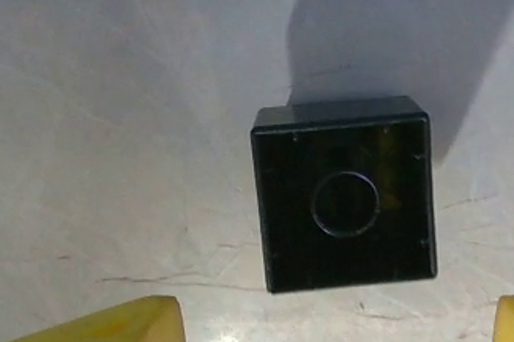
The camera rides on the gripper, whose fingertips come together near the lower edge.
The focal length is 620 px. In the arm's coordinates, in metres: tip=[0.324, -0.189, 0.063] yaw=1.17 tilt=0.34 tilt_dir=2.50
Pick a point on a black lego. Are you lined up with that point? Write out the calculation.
Black lego: pixel (344, 196)
Where the gripper would land: (328, 273)
Offset right in the image: about 0.004 m
Offset up in the image: about 0.015 m
Image right, in the arm's axes = (cos(yaw), sin(yaw)) = (cos(1.17), sin(1.17)) = (0.390, 0.921)
Image up, in the arm's axes = (-sin(yaw), cos(yaw)) = (-0.921, 0.390)
Move = offset right * image right + offset up * image up = 0.004 * (0.390, 0.921) + 0.015 * (-0.921, 0.390) = (-0.012, 0.010) m
New position = tip + move = (0.324, -0.189) + (-0.012, 0.010) = (0.312, -0.179) m
Distance to move = sqrt((-0.012)^2 + 0.010^2) = 0.016 m
Lined up (within 0.02 m)? 0.016 < 0.02, so yes
